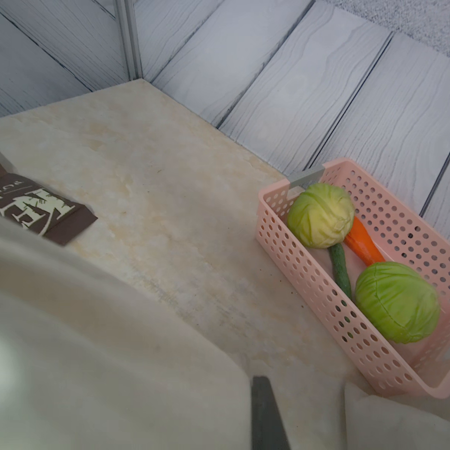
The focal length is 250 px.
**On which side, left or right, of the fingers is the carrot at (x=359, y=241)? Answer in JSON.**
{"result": "right"}

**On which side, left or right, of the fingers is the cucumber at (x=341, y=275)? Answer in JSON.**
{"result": "right"}

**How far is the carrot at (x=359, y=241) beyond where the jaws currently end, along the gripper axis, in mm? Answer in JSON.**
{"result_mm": 292}

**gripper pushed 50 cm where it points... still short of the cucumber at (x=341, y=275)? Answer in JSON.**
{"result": false}

